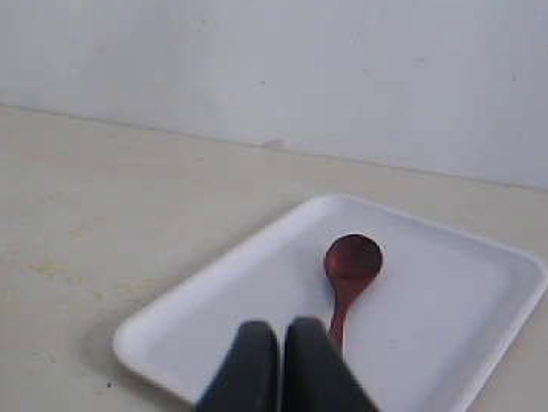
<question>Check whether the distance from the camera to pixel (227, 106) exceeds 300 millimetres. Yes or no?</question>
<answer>Yes.</answer>
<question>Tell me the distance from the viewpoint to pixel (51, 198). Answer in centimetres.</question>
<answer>62.8 centimetres.</answer>
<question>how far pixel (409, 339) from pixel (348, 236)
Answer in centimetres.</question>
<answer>9.5 centimetres.</answer>
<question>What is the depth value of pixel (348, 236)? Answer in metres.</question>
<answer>0.540 metres.</answer>
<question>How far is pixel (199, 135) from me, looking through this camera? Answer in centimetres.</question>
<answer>74.6 centimetres.</answer>
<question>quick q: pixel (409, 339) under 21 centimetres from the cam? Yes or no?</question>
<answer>No.</answer>
